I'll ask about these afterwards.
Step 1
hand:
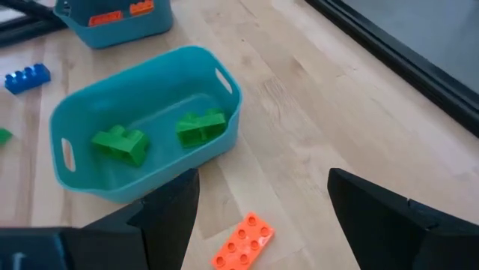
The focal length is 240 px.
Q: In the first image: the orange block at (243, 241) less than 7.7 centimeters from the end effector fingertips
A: no
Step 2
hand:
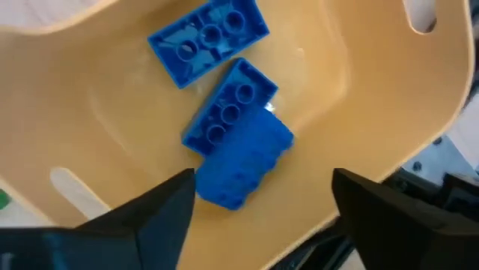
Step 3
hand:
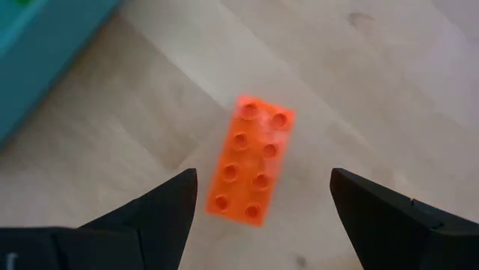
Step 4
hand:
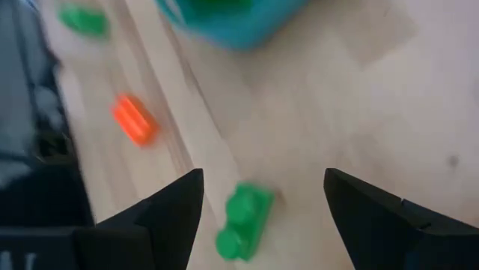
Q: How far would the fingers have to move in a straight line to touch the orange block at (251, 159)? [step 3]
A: approximately 1.9 centimeters
